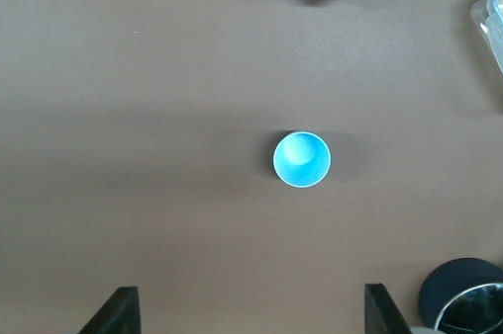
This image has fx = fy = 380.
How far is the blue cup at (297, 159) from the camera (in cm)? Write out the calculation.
Physical size ≈ 8.6 cm
Edge pixels: (273, 159), (330, 159)
Size in the image = 330 − 273 = 57 px
Depth = focal length × physical size ÷ size in the image = 380 × 8.6 ÷ 57 = 57.3 cm
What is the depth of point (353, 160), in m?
0.601
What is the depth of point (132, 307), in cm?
14.3
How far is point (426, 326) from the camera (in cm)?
64.6
